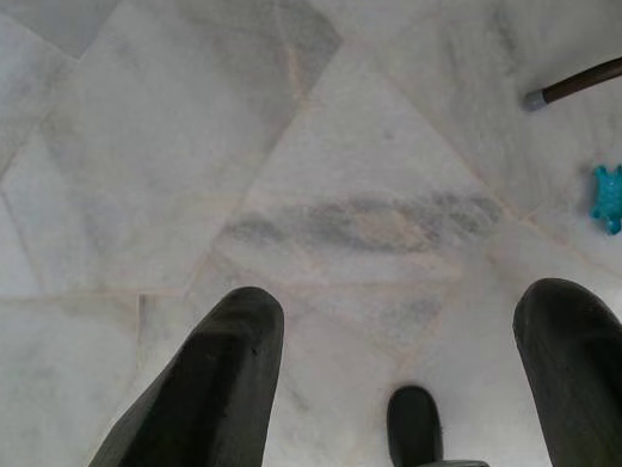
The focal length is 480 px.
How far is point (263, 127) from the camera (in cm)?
68.2
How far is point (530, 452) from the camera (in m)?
0.639
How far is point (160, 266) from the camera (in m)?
0.681
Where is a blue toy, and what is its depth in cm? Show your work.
Position in the image: (616, 196)
Edge pixels: (614, 234), (621, 167)
Size in the image = sqrt((621 - 614)**2 + (234 - 167)**2) = 67 px
Real size ~ 9.1 cm
Depth = focal length * real size / size in the image = 480 * 9.1 / 67 = 65.2 cm
